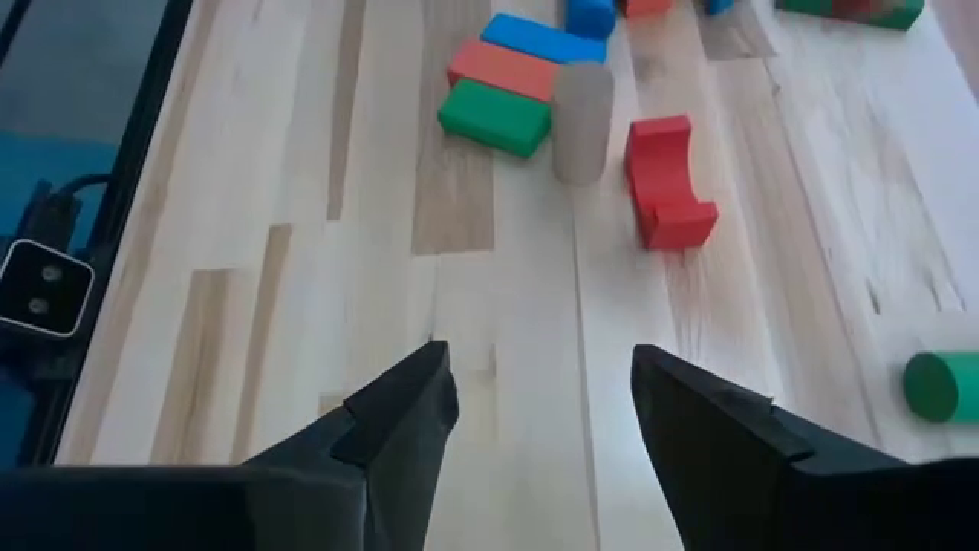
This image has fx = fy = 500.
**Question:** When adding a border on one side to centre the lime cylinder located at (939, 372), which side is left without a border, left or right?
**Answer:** left

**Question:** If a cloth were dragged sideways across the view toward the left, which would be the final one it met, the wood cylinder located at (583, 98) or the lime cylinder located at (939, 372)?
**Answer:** the wood cylinder

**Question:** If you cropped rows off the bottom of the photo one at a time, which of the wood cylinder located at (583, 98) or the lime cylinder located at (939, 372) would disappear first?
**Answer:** the lime cylinder

